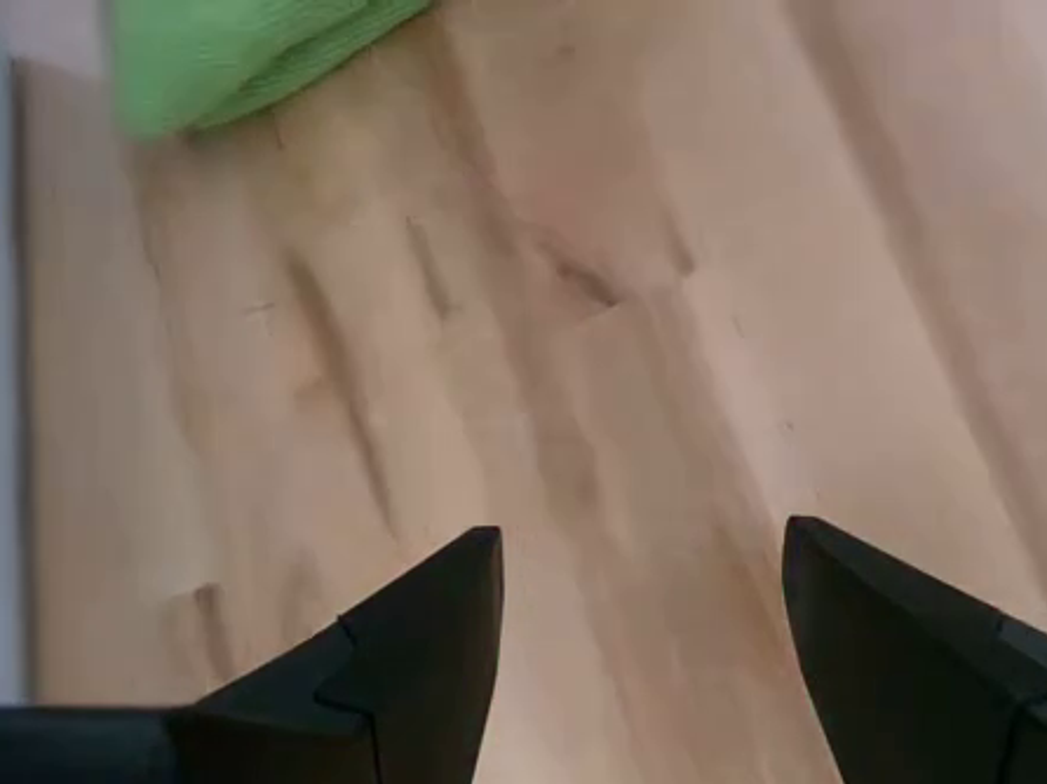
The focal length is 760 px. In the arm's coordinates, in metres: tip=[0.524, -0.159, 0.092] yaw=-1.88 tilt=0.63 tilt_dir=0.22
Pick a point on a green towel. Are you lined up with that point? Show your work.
Green towel: pixel (212, 57)
Where the gripper would land, going straight down: (742, 567)
Gap right in the image ≈ -0.140 m
Gap up in the image ≈ 0.148 m
Image right, in the arm's axes = (cos(yaw), sin(yaw)) = (cos(-1.88), sin(-1.88)) = (-0.304, -0.953)
Image up, in the arm's axes = (-sin(yaw), cos(yaw)) = (0.953, -0.304)
Move = gap right × image right + gap up × image up = -0.140 × (-0.304, -0.953) + 0.148 × (0.953, -0.304) = (0.184, 0.088) m
Goal = tip + move = (0.524, -0.159) + (0.184, 0.088) = (0.708, -0.071) m
Length of the move = √(0.184² + 0.088²) = 0.204 m
Lined up (within 0.02 m)? 0.204 ≥ 0.02, so no
